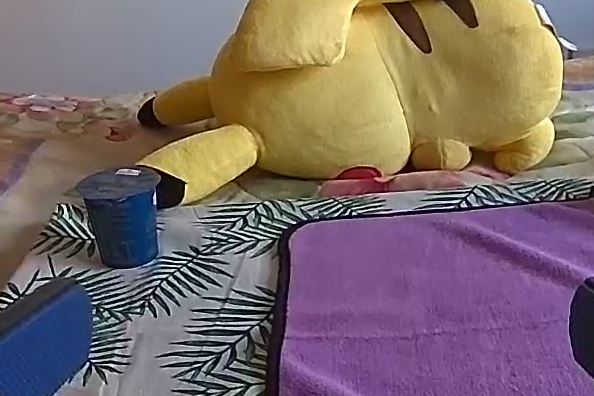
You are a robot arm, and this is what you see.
<question>If the photo is rotated 180 degrees, on which side of the blue cup does the yellow plush toy appear, right or left?</question>
<answer>left</answer>
<question>If the photo were mistakenly rotated 180 degrees and then flipped left-to-right, which side of centre would the blue cup be on, right or left?</question>
<answer>left</answer>
<question>Suppose the gripper picks items starting from the bottom of the frame and working up. Which of the yellow plush toy or the blue cup does it pick first?</question>
<answer>the blue cup</answer>
